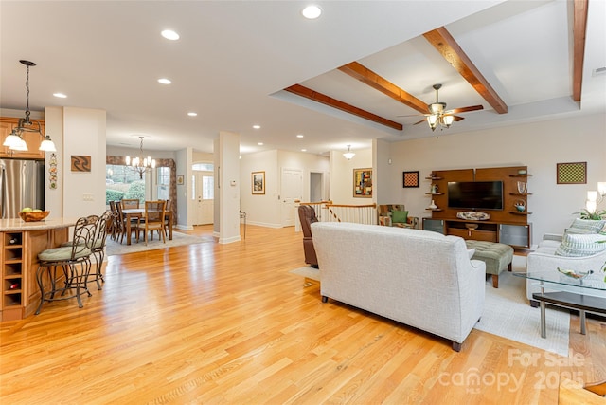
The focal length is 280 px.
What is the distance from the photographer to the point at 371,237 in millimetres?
2518

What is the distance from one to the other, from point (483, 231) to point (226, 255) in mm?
5481

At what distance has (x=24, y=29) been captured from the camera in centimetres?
254

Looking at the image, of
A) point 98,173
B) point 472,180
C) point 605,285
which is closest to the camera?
point 605,285

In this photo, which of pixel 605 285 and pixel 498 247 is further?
pixel 498 247

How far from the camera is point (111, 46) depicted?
281cm

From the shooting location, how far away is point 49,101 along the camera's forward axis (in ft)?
14.5

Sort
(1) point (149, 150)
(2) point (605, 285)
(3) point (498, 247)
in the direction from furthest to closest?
(1) point (149, 150) > (3) point (498, 247) > (2) point (605, 285)

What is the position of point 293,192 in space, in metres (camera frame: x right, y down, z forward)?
(-0.35, -0.37, 9.91)

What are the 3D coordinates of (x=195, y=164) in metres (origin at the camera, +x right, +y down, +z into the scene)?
(-3.73, -1.31, 9.76)

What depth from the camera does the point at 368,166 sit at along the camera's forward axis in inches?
365

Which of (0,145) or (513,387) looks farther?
(0,145)

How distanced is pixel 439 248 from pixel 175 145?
8421mm

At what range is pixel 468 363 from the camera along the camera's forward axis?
205 centimetres

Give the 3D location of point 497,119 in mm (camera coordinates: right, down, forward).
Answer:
(3919, -1678, 5668)

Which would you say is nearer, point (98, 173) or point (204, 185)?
point (98, 173)

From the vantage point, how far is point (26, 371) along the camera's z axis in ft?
6.38

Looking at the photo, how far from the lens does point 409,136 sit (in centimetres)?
716

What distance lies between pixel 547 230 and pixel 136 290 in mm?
7324

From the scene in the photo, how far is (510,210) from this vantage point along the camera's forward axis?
596cm

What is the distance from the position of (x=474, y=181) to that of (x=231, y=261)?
18.3 ft

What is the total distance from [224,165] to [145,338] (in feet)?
15.6

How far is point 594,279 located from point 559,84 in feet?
11.0
